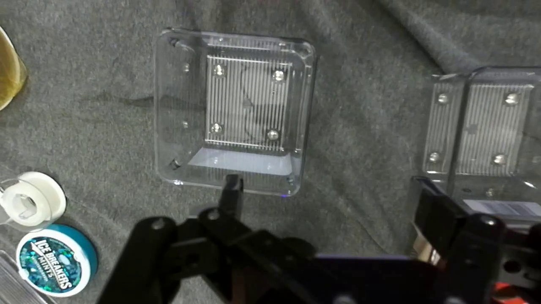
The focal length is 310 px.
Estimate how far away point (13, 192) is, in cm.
30.1
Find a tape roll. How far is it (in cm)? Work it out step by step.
Pixel: (34, 200)
Edge pixels: (33, 171), (33, 230)
Apparent span = 230 - 171 = 59 px
Actual span ≈ 5.8 cm
Depth = focal length · actual span / apparent span = 310 · 5.8 / 59 = 30.5 cm
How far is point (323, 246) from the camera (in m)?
0.31
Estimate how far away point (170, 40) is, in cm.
26.8
